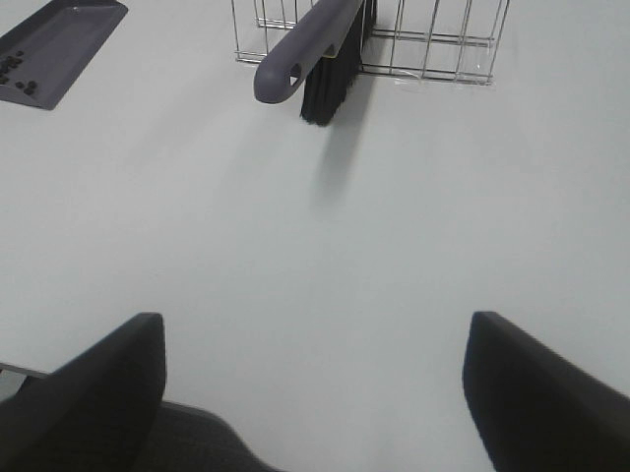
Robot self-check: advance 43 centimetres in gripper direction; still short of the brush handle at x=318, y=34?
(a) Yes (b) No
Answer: b
